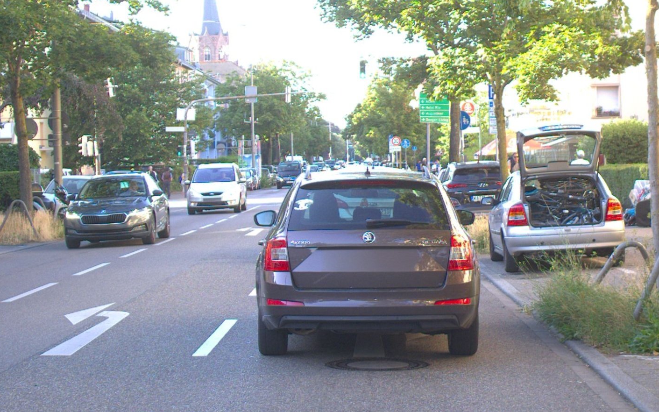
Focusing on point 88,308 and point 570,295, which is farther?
point 88,308

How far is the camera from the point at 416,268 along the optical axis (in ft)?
37.2

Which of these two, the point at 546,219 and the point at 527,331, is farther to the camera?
the point at 546,219

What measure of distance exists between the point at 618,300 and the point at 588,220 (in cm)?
858

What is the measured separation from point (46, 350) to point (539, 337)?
4.31m

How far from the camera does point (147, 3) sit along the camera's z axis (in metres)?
38.8

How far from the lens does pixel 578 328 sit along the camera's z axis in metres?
13.9

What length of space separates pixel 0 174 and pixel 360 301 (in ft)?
150

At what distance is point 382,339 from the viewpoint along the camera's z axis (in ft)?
37.9

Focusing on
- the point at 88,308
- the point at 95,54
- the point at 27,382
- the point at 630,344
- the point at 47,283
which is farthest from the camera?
the point at 95,54

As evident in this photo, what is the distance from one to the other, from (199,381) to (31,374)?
127cm

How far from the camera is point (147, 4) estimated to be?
38.7 m

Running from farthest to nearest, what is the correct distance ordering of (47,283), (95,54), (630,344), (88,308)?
(95,54), (47,283), (88,308), (630,344)

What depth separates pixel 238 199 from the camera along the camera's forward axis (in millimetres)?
54917

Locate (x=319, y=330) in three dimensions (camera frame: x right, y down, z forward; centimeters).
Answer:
(-7, 89, 1147)

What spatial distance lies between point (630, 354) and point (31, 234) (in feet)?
86.5

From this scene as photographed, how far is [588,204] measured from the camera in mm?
22463

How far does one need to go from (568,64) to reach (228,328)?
12.2 m

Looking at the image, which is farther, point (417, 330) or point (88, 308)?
point (88, 308)

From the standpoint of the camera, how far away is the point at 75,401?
1039 cm

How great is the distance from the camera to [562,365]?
40.3 ft

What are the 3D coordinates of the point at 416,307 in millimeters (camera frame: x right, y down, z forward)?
(620, 719, 11426)

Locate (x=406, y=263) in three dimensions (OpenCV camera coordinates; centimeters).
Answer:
(55, 41, 1151)
